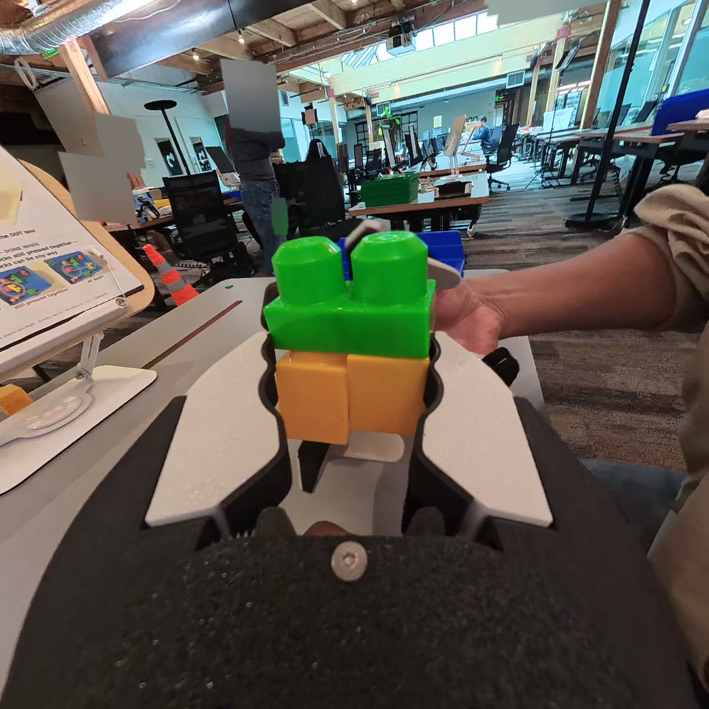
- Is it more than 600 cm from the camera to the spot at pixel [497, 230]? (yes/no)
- no
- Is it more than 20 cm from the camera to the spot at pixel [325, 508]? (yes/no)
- yes
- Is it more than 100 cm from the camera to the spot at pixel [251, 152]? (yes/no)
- yes
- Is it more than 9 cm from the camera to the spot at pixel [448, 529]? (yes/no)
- no
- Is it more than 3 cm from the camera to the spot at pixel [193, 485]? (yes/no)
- yes
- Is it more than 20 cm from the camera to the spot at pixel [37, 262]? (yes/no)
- yes
